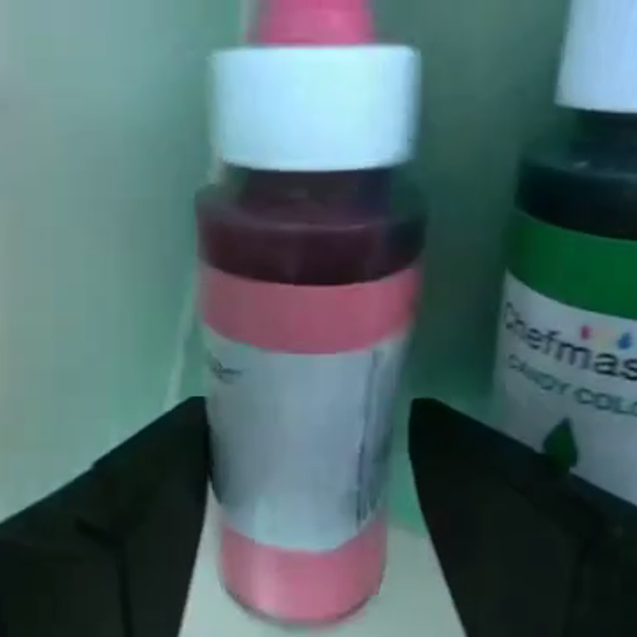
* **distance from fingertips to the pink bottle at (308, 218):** 0.048 m.
